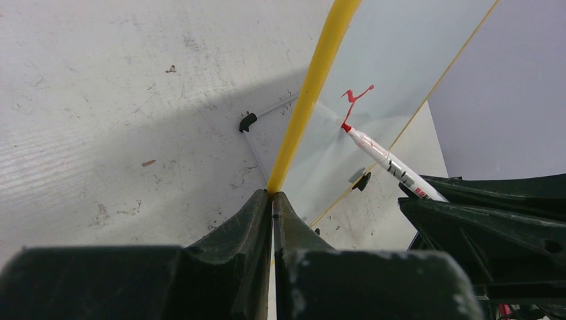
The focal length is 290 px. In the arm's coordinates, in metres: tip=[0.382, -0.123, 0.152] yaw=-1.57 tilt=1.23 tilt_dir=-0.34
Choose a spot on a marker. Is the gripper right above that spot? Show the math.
Marker: pixel (411, 180)
Where the gripper would land: (161, 206)
Offset right in the picture ≈ 0.082 m
Offset up in the picture ≈ 0.013 m
Picture right, in the arm's axes = (cos(yaw), sin(yaw)) = (cos(-1.57), sin(-1.57)) = (0.001, -1.000)
Picture up, in the arm's axes = (-sin(yaw), cos(yaw)) = (1.000, 0.001)
Move = offset right * picture right + offset up * picture up = 0.082 * (0.001, -1.000) + 0.013 * (1.000, 0.001) = (0.013, -0.082) m
Goal = tip + move = (0.382, -0.123) + (0.013, -0.082) = (0.395, -0.205) m
Length of the move = sqrt(0.013^2 + (-0.082)^2) = 0.083 m
Lined up (within 0.02 m)? 0.083 >= 0.02, so no
